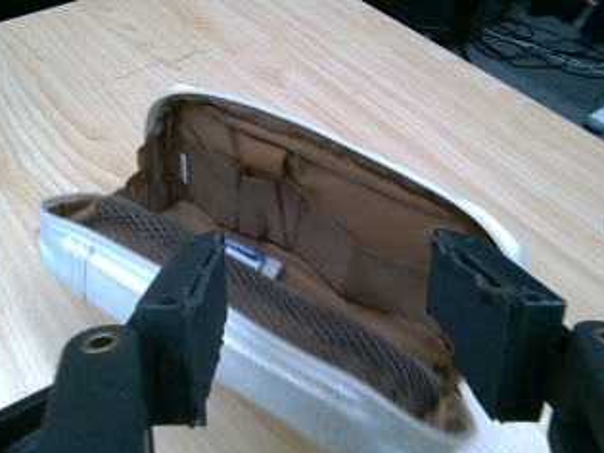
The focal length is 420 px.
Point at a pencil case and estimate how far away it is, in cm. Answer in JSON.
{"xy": [325, 215], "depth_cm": 22.2}
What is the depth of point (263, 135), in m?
0.211
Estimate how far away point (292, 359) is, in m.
0.151
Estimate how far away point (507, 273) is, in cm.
8.0
